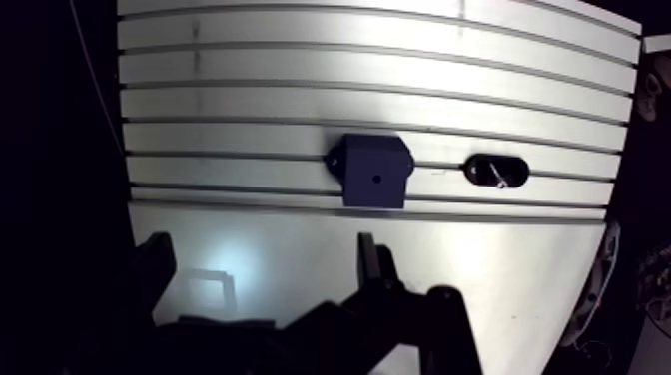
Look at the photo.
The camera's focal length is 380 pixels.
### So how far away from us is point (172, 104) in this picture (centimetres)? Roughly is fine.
Somewhere near 48 cm.

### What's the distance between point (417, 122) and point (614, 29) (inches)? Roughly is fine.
Around 15 in, point to point.

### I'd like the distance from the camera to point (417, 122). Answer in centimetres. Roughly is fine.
The camera is 49 cm from point (417, 122).

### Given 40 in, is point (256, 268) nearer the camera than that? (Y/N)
Y

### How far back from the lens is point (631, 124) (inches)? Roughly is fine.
Maybe 56 in.

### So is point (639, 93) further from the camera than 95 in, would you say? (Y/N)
N

